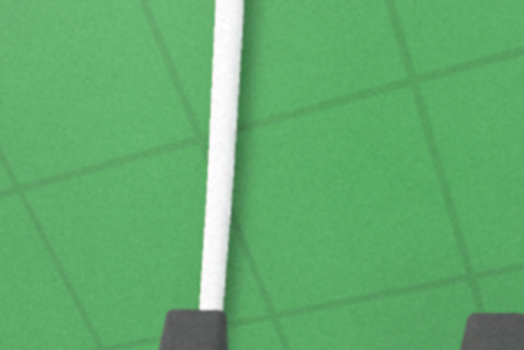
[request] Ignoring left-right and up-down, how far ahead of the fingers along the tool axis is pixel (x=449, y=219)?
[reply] 4.8 centimeters.
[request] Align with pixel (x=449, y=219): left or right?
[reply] Right.
